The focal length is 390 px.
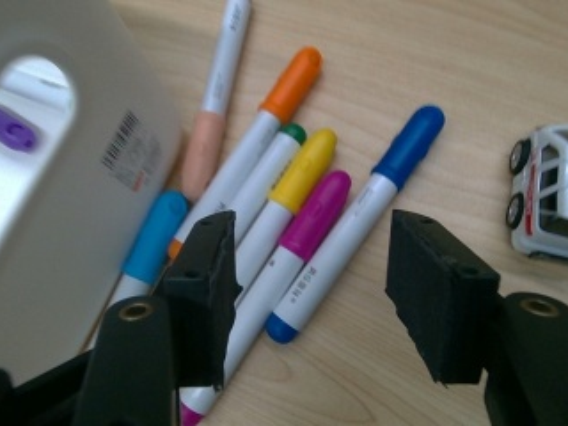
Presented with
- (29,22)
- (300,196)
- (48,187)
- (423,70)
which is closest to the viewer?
(29,22)

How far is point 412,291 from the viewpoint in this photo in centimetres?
8.8

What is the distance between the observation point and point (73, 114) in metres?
0.128

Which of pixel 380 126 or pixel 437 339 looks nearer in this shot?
pixel 437 339

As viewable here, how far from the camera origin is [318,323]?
0.181 meters

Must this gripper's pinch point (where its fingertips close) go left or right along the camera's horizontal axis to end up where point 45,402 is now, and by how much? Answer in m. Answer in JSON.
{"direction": "left", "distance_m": 0.045}

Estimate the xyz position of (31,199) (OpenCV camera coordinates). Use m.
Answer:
(-0.082, -0.004, 0.123)

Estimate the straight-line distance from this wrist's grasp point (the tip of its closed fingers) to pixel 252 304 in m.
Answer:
0.074

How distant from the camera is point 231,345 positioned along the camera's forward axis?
0.564 feet

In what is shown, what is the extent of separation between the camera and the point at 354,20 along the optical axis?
0.748 ft

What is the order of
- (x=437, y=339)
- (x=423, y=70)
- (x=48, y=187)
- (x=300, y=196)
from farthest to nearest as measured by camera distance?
(x=423, y=70)
(x=300, y=196)
(x=48, y=187)
(x=437, y=339)

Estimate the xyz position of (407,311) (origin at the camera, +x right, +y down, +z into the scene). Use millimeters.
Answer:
(29, 23, 91)

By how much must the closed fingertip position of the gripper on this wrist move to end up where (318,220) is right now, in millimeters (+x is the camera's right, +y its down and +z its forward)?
(9, -3, 69)

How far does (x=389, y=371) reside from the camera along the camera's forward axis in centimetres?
17.2

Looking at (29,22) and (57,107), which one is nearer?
(29,22)

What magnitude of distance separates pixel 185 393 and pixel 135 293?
0.052 metres

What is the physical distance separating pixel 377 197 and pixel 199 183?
88mm

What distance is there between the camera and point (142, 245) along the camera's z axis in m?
0.187

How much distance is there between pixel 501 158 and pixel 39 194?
0.201 meters

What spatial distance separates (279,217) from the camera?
0.606ft

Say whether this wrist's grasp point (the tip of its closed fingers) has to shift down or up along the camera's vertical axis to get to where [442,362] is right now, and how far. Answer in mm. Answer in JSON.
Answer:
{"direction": "down", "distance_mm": 23}

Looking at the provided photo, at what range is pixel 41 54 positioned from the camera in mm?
110

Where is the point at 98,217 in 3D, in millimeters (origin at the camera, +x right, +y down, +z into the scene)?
(-76, 2, 157)

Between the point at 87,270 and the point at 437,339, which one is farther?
the point at 87,270

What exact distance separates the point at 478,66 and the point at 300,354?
0.176m

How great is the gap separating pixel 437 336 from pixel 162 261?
0.488 ft

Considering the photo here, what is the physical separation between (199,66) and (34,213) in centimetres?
14.4
